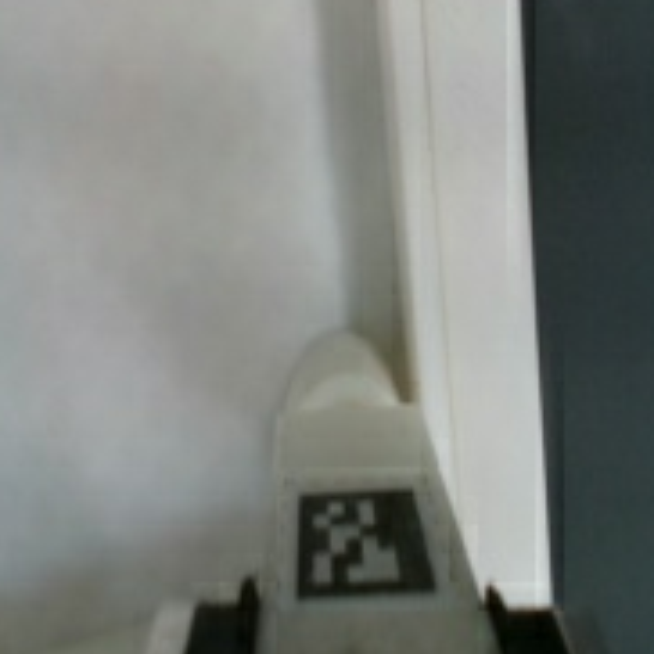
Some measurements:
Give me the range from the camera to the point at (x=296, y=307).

about 15.4 cm

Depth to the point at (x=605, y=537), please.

about 16.8 cm

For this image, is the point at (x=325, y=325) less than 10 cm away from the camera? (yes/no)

no

